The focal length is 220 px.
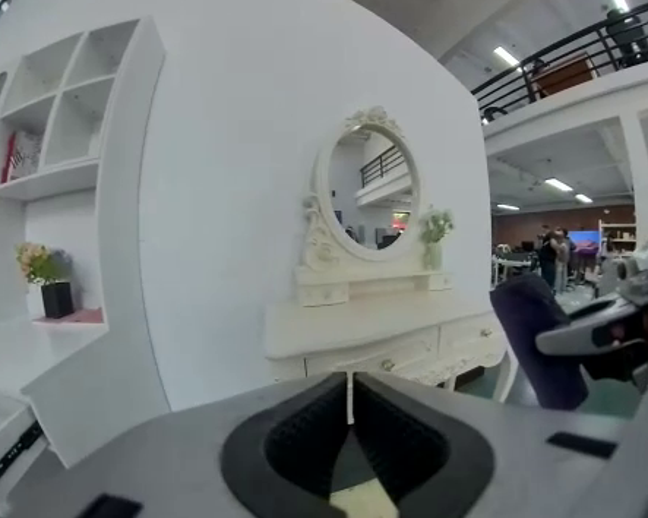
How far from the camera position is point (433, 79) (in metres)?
1.05

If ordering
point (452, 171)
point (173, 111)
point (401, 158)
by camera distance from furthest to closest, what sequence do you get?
point (452, 171), point (401, 158), point (173, 111)

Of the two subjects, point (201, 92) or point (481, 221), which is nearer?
point (201, 92)

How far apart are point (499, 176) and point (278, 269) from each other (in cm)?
497.4

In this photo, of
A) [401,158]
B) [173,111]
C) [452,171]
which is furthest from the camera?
[452,171]

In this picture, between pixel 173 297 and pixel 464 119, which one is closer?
pixel 173 297

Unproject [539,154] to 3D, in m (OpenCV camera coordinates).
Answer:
(3.475, -1.758, 2.437)

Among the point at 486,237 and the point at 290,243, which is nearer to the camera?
the point at 290,243

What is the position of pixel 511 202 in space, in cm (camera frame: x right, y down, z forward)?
(575.8, -179.0, 533.3)

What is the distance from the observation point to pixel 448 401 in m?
0.07

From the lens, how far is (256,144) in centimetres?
84.0

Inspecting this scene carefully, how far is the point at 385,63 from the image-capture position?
0.95m

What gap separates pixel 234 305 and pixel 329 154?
2.396 ft

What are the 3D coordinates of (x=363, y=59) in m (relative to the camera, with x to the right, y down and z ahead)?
(0.185, -1.063, 0.918)

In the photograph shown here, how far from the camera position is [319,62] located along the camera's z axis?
867mm

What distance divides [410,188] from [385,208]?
7.49 inches

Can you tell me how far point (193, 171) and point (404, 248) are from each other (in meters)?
0.96

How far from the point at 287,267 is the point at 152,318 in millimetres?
599

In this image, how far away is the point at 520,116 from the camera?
2012mm

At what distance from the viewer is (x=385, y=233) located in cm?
99.7

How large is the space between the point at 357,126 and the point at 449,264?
85.3 centimetres

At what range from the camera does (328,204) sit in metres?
0.87

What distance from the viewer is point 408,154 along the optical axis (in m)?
0.97
